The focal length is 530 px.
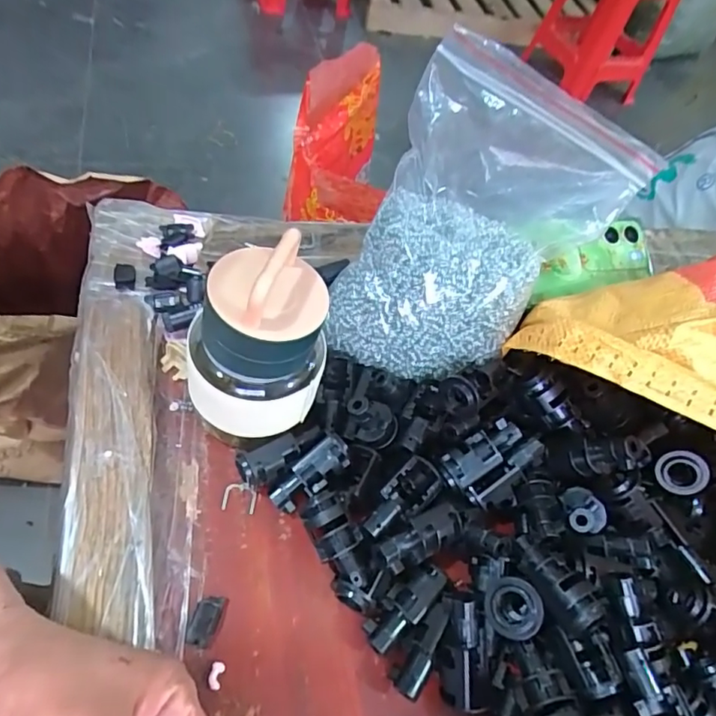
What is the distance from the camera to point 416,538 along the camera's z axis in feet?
0.93

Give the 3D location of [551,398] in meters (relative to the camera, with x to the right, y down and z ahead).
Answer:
(0.116, 0.024, 0.318)

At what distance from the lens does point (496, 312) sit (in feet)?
1.06

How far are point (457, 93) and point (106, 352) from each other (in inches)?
10.31

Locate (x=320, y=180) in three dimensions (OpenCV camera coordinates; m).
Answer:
(-0.044, -0.210, 0.619)

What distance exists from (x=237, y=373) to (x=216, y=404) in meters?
0.03

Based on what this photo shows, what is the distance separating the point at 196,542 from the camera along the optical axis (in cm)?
29.3

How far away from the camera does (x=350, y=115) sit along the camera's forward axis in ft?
2.17

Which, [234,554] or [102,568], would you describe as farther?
[234,554]

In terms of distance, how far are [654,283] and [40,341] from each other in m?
0.58

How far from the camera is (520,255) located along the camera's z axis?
13.11 inches

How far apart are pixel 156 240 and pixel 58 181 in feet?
1.27

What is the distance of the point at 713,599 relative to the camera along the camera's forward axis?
0.28 m

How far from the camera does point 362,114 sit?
69.6cm

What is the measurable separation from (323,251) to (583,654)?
0.30m

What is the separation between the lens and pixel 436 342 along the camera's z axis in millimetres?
326

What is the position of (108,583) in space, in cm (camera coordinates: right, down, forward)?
(-12.3, 11.1, 25.9)

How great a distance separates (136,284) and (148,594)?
0.20 metres

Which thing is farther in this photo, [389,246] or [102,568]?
[389,246]

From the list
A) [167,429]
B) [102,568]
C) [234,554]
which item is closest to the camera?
[102,568]

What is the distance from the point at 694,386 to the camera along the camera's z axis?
10.44 inches

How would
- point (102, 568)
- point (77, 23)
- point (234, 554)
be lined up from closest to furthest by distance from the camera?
point (102, 568), point (234, 554), point (77, 23)

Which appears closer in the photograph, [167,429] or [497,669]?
[497,669]
